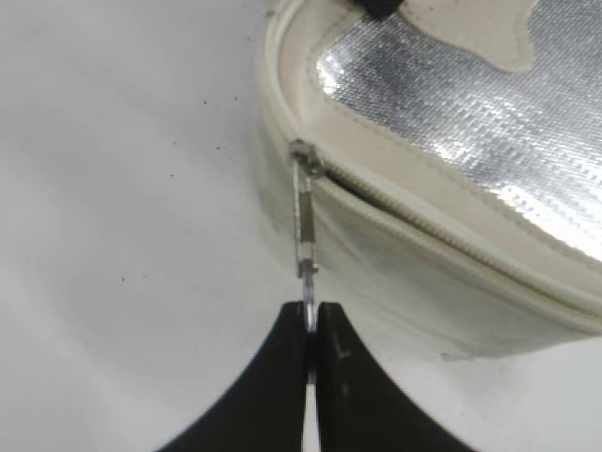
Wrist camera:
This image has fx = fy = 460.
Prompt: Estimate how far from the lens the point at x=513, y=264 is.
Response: approximately 11.4cm

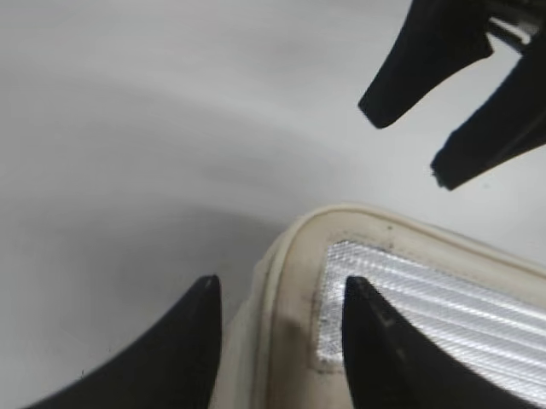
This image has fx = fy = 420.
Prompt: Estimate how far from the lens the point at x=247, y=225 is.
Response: approximately 29.5cm

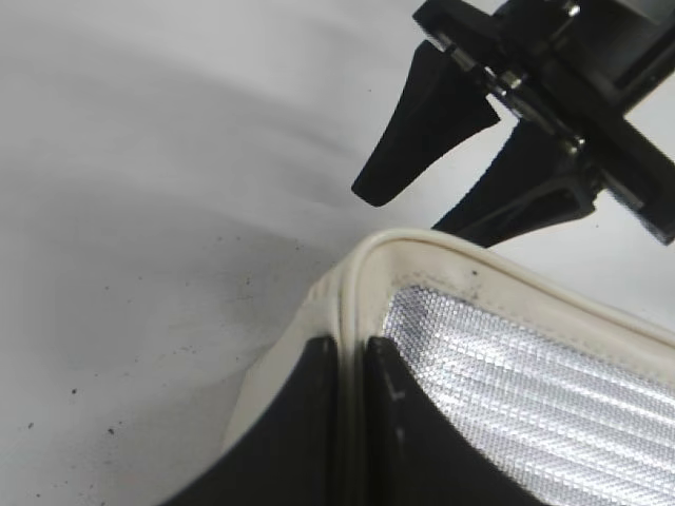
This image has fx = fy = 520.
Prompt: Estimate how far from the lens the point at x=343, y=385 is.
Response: approximately 10.4cm

